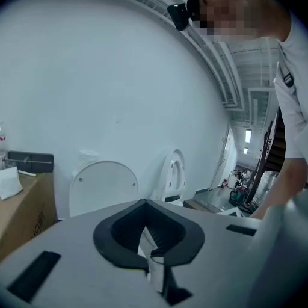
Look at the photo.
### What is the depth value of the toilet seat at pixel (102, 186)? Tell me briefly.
Close to 38.5 cm.

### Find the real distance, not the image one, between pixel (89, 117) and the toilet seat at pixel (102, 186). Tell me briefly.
Roughly 47.0 cm in a straight line.

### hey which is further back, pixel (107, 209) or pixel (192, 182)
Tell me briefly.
Pixel (192, 182), it's more distant.

